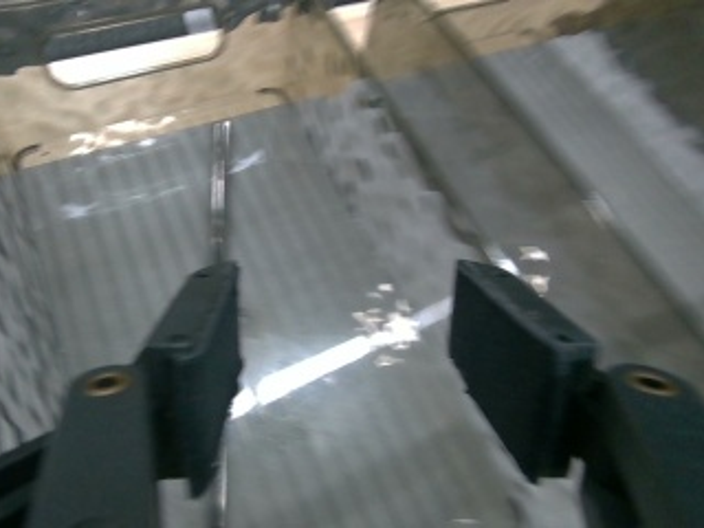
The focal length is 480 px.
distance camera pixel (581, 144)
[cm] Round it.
30 centimeters
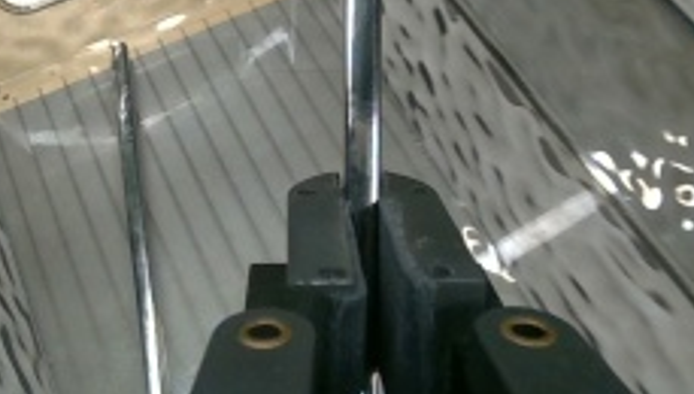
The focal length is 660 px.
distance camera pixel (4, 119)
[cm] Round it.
24 centimeters
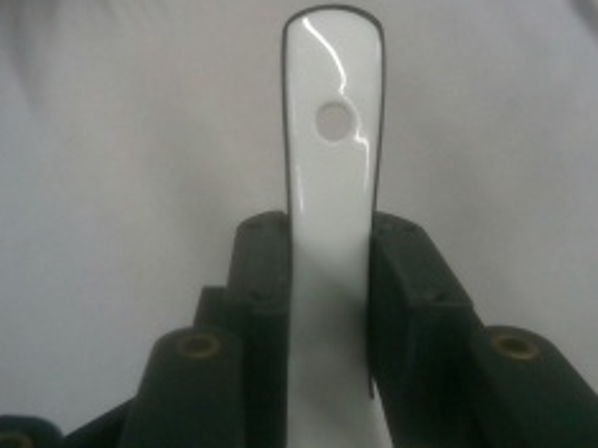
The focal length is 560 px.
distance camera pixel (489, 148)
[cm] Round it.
18 centimeters
